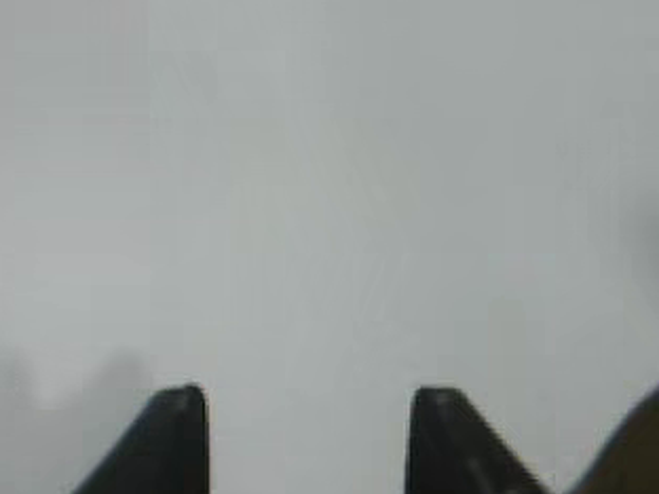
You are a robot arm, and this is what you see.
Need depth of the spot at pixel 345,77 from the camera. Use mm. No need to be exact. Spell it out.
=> Two hundred ninety-six millimetres
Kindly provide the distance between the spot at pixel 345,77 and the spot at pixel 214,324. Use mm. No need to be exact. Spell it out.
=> Eighty-one millimetres
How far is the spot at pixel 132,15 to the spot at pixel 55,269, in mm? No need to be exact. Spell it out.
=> Seventy-nine millimetres
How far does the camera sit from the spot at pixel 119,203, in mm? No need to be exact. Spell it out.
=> Two hundred seventy-eight millimetres
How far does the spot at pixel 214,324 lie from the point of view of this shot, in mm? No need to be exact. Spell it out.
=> Two hundred seventy-one millimetres
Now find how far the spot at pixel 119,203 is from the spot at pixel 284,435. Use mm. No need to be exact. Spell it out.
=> Seventy-six millimetres
